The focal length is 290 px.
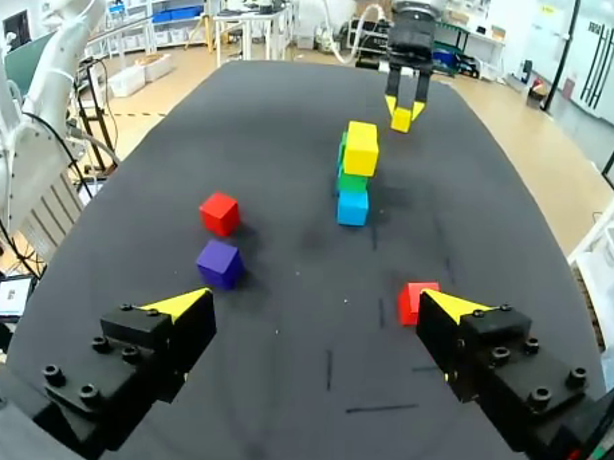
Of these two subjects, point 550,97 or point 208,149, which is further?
point 550,97

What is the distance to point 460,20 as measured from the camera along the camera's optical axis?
3002 millimetres

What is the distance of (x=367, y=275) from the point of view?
27.4cm

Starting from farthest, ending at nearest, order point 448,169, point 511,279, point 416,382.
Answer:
point 448,169 > point 511,279 > point 416,382

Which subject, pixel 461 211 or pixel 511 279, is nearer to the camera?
pixel 511 279

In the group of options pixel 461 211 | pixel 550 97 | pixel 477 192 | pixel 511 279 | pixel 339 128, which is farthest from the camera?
pixel 550 97

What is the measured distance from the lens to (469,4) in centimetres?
278.8

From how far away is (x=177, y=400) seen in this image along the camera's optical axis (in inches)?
7.19

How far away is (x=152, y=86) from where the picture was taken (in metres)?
2.415

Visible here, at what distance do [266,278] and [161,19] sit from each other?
4.849 metres

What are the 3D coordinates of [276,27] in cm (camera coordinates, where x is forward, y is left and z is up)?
(235.7, 34.9, 205.3)

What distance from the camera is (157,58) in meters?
2.514

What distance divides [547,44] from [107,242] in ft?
17.959

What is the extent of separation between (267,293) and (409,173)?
26.4cm

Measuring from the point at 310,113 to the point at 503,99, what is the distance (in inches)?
150.73

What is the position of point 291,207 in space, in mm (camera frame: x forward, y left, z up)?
(332, 18, 27)

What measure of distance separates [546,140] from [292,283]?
343.0cm

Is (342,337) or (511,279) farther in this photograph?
(511,279)

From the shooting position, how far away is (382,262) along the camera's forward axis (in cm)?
28.5

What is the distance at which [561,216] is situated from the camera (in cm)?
141.8

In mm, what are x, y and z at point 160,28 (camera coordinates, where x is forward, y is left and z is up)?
(3264, 2479, 3121)

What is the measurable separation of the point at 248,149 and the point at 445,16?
14.984 ft

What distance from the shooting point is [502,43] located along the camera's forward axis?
3.020 m
